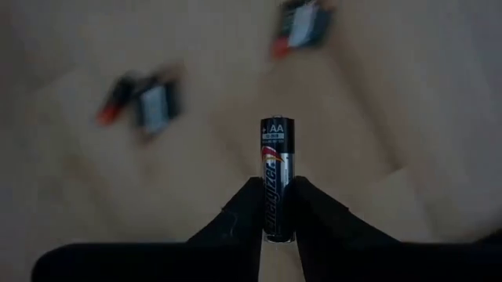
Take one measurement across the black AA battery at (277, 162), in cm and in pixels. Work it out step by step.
Physical span ≈ 4.7 cm
Opposite edges: (277, 117), (277, 242)
Apparent span = 242 − 117 = 125 px
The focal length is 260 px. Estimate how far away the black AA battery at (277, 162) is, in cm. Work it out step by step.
Depth = focal length × physical span / apparent span = 260 × 4.7 / 125 = 9.8 cm
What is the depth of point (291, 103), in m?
0.24
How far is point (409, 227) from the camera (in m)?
0.27
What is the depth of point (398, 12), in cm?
23.5
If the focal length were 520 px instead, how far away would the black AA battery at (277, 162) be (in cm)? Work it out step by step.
Depth = focal length × physical span / apparent span = 520 × 4.7 / 125 = 19.6 cm
